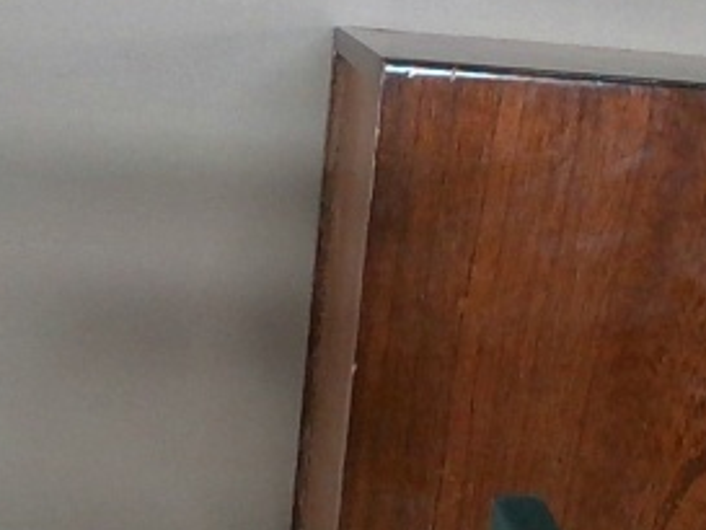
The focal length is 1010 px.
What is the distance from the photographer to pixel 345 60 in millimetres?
488

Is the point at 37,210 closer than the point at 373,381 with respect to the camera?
No

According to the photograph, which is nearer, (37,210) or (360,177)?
(360,177)

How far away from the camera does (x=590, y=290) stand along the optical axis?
1.233 feet

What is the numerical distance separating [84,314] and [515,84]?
321mm

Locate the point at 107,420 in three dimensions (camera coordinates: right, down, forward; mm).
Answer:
(-145, 91, 594)

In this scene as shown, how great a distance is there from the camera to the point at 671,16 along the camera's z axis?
56.4 cm

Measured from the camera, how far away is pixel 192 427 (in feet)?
1.970

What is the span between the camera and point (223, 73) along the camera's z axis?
0.545 m

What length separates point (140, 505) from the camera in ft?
2.004

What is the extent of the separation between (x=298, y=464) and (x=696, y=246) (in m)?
0.303

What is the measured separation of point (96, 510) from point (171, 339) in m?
0.117

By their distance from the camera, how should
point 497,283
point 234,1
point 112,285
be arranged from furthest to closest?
point 112,285
point 234,1
point 497,283

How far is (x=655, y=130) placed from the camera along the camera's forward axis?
0.362 metres

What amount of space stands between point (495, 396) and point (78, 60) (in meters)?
0.299

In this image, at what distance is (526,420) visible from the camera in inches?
15.25

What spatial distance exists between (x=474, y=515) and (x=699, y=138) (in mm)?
162

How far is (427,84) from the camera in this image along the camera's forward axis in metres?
0.348

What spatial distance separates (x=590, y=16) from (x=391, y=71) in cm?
25.4

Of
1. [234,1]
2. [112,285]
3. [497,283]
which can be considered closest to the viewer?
[497,283]

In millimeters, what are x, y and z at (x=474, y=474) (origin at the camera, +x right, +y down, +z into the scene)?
(44, 77, 391)

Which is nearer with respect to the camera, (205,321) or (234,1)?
(234,1)

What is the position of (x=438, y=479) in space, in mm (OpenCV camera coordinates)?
(31, 79, 390)
